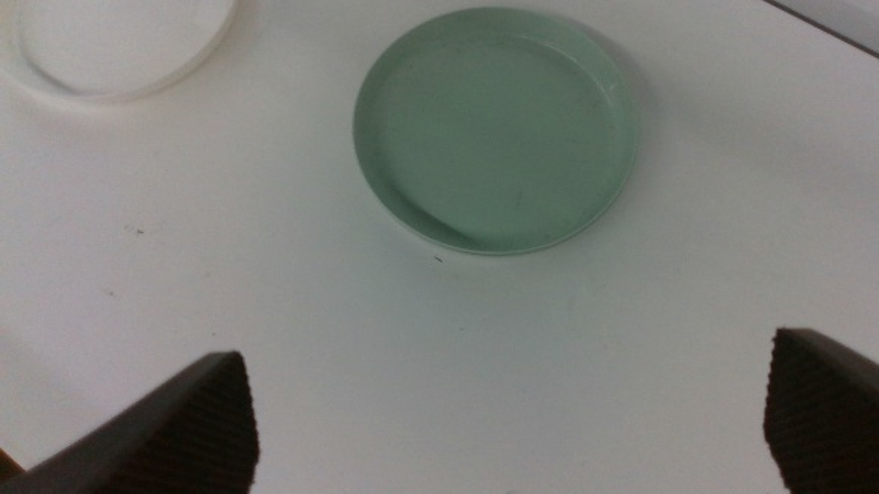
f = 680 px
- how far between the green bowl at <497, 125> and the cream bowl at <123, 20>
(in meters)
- approx. 0.283m
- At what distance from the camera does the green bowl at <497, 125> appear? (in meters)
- approx. 0.467m
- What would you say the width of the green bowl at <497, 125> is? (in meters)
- approx. 0.189m
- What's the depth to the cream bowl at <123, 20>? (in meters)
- approx. 0.498m
